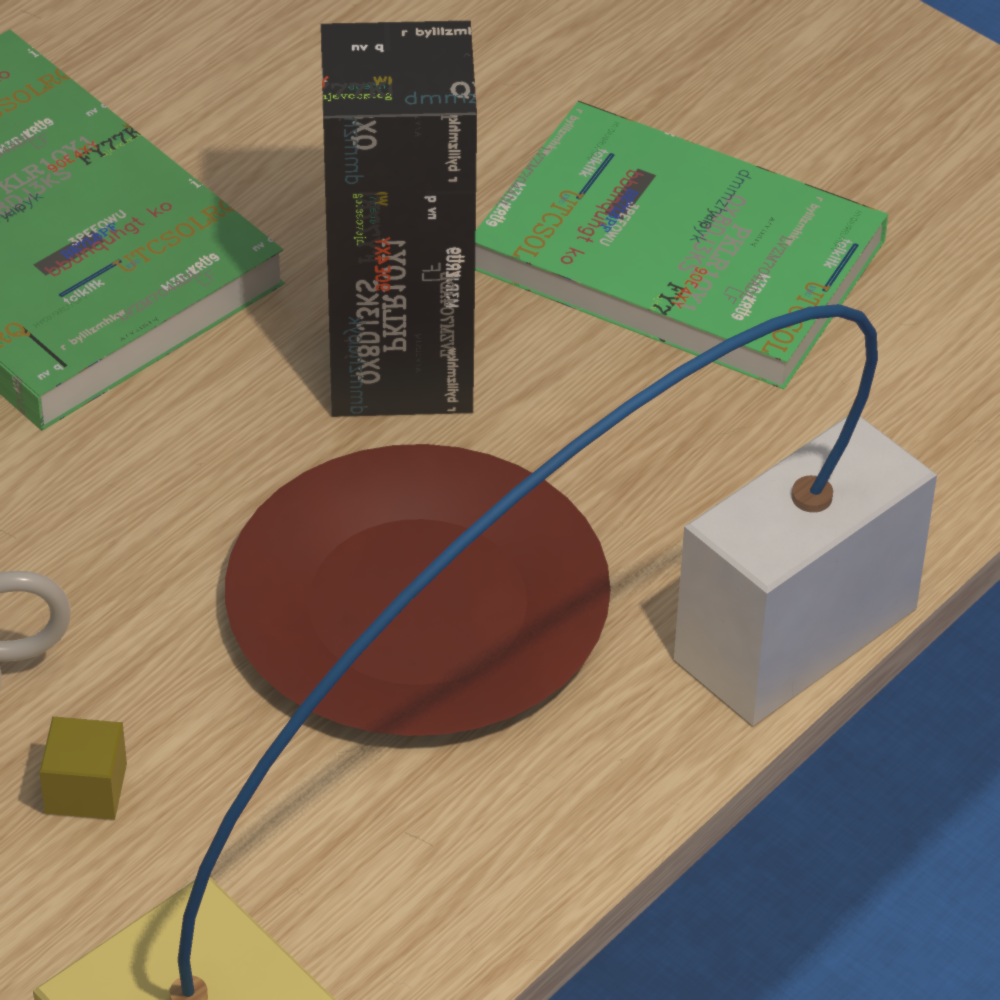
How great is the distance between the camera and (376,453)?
1827 millimetres

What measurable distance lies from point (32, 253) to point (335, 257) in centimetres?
21.0

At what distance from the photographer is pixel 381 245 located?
1.78 m

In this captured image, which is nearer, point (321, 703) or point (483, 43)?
point (321, 703)

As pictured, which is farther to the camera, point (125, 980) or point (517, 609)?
point (517, 609)

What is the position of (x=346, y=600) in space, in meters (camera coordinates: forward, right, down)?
(1.776, -0.076, 0.050)

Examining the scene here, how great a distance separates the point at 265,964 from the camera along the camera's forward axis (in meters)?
1.57

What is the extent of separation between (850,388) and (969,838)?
734mm

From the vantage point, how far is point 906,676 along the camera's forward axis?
2.64 m

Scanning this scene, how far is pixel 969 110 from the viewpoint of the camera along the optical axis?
80.06 inches

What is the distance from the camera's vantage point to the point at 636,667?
5.759 feet

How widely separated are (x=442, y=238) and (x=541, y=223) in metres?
0.17

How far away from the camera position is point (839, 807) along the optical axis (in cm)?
255.6

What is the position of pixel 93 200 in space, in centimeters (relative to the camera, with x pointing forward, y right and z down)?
(193.6, -21.9, -16.1)

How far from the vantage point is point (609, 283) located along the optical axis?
1905mm

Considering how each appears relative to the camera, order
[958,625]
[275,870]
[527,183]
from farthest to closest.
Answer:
[958,625]
[527,183]
[275,870]

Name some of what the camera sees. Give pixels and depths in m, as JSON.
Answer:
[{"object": "cube", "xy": [83, 768], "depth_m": 1.666}, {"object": "box", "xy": [400, 215], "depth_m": 1.762}]

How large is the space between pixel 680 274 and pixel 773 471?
23.3 centimetres
